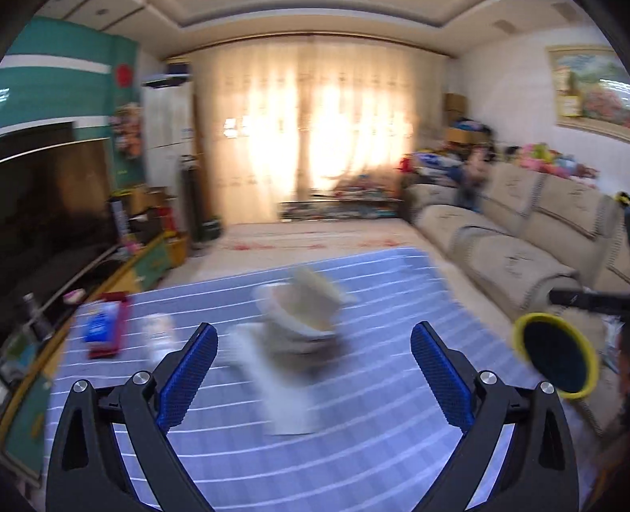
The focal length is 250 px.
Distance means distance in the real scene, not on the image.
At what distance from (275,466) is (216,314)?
0.227 meters

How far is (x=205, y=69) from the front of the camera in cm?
196.5

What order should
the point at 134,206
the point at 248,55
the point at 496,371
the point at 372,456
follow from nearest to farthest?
the point at 372,456, the point at 496,371, the point at 134,206, the point at 248,55

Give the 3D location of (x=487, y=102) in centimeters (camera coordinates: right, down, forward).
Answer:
(186.3, -165.8, 178.6)

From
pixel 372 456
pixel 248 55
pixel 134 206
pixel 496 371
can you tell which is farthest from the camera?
pixel 248 55

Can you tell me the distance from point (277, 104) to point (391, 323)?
264.4 centimetres

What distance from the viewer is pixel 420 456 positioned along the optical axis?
0.148 meters

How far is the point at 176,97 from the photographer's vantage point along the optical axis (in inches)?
68.26

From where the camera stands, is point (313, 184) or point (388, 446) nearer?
point (388, 446)

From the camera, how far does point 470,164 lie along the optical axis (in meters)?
2.024

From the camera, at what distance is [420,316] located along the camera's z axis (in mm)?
323

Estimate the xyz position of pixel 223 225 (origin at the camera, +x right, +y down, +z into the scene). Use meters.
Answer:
(-1.036, -0.351, 2.643)

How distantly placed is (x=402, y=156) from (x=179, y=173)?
2411 millimetres

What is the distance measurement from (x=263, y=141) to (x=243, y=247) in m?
1.286

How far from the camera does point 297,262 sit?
1631 mm

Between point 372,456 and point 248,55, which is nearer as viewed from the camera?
point 372,456

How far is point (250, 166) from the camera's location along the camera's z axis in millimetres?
2523

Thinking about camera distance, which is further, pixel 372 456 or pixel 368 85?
pixel 368 85

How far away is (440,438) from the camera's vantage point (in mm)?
160

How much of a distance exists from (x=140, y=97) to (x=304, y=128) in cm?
178.1

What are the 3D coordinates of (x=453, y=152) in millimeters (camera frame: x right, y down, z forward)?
(1540, -1160, 2269)

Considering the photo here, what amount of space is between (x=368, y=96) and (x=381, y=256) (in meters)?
2.582

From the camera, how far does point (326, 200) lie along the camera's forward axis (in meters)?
2.570
